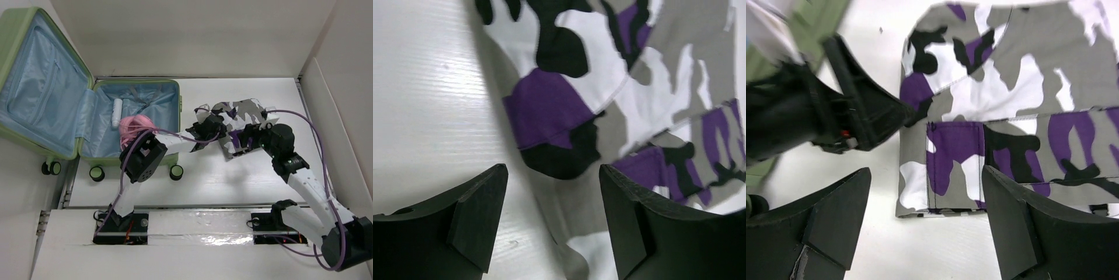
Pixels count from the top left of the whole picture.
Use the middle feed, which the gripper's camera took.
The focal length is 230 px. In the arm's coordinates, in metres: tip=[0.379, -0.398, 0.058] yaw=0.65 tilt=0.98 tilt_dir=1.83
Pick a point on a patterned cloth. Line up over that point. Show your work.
Patterned cloth: at (565, 105)
Where the gripper would land: (539, 165)
Gap right in the picture ≈ 0.014 m
Gap up in the picture ≈ 0.042 m
Picture right, in the arm's axes = (cos(yaw), sin(yaw)) = (cos(0.65), sin(0.65)) = (0.796, 0.605)
Picture up, in the arm's axes = (-sin(yaw), cos(yaw)) = (-0.605, 0.796)
Move = gap right · picture right + gap up · picture up = 0.014 · (0.796, 0.605) + 0.042 · (-0.605, 0.796) = (-0.014, 0.042) m
New position = tip + move = (0.379, -0.398) + (-0.014, 0.042) = (0.365, -0.356) m
Distance to move = √((-0.014)² + 0.042²) = 0.044 m
Already lined up (within 0.02 m)? 0.044 ≥ 0.02, so no
